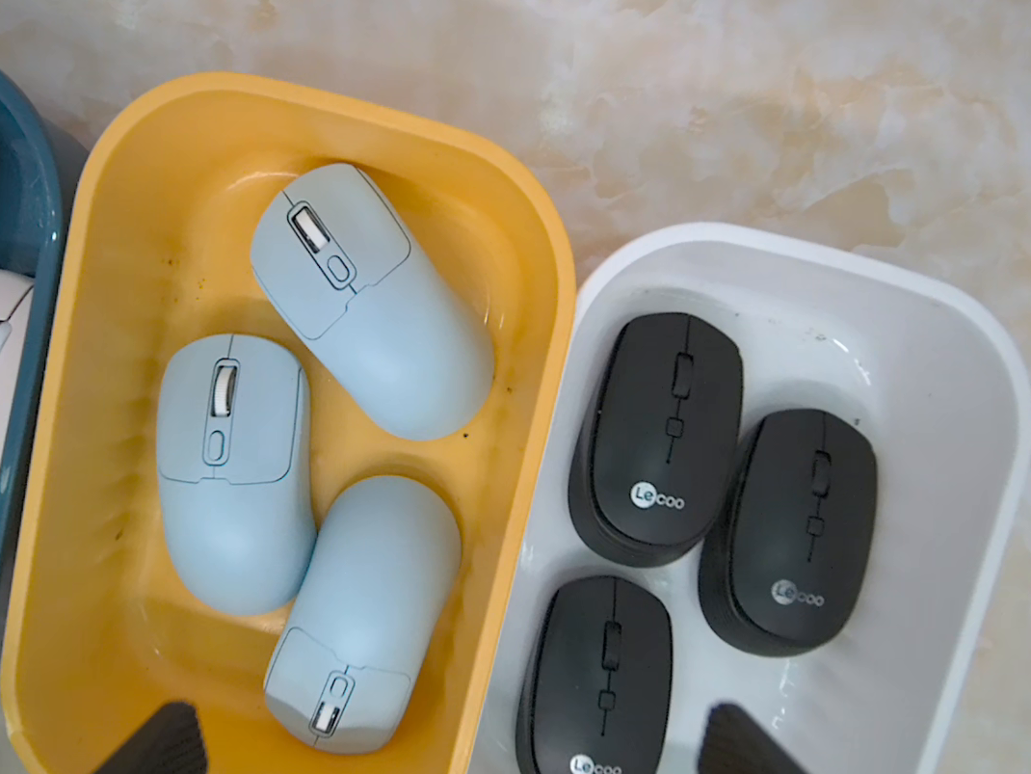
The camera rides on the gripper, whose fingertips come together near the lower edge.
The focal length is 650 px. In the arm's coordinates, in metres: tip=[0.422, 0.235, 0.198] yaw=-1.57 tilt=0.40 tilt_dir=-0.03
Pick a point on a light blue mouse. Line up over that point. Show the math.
Light blue mouse: pixel (232, 394)
Going straight down, the gripper lands at: (453, 486)
Gap right in the picture ≈ -0.083 m
Gap up in the picture ≈ 0.037 m
Picture right, in the arm's axes = (cos(yaw), sin(yaw)) = (cos(-1.57), sin(-1.57)) = (0.001, -1.000)
Picture up, in the arm's axes = (-sin(yaw), cos(yaw)) = (1.000, 0.001)
Move = gap right × picture right + gap up × picture up = -0.083 × (0.001, -1.000) + 0.037 × (1.000, 0.001) = (0.037, 0.083) m
New position = tip + move = (0.422, 0.235) + (0.037, 0.083) = (0.459, 0.318) m
Distance to move = √(0.037² + 0.083²) = 0.091 m
Lined up already (within 0.02 m)? 0.091 ≥ 0.02, so no
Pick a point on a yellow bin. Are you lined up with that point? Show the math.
Yellow bin: pixel (117, 643)
Going straight down, the gripper lands at: (453, 486)
Gap right in the picture ≈ -0.142 m
Gap up in the picture ≈ -0.064 m
Picture right, in the arm's axes = (cos(yaw), sin(yaw)) = (cos(-1.57), sin(-1.57)) = (0.001, -1.000)
Picture up, in the arm's axes = (-sin(yaw), cos(yaw)) = (1.000, 0.001)
Move = gap right × picture right + gap up × picture up = -0.142 × (0.001, -1.000) + (-0.064) × (1.000, 0.001) = (-0.064, 0.142) m
New position = tip + move = (0.422, 0.235) + (-0.064, 0.142) = (0.358, 0.377) m
Distance to move = √((-0.064)² + 0.142²) = 0.156 m
Lined up (within 0.02 m)? 0.156 ≥ 0.02, so no
